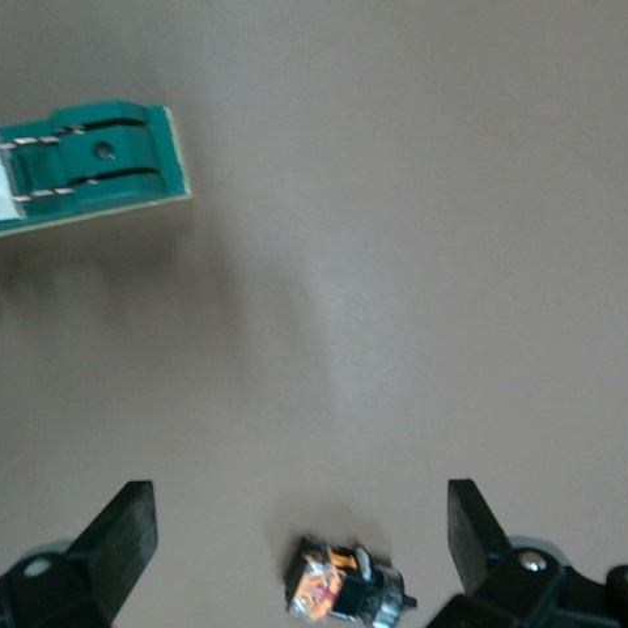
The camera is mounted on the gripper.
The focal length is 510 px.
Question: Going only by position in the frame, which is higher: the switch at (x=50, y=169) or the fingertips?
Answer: The switch at (x=50, y=169).

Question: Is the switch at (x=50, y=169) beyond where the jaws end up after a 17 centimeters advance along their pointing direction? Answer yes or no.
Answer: No.

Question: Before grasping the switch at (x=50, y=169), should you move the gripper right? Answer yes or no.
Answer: No.

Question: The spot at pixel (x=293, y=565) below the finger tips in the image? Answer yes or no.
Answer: Yes.

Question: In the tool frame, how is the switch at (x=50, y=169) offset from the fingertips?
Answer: Left: 11.9 centimeters, up: 11.8 centimeters, forward: 8.2 centimeters.

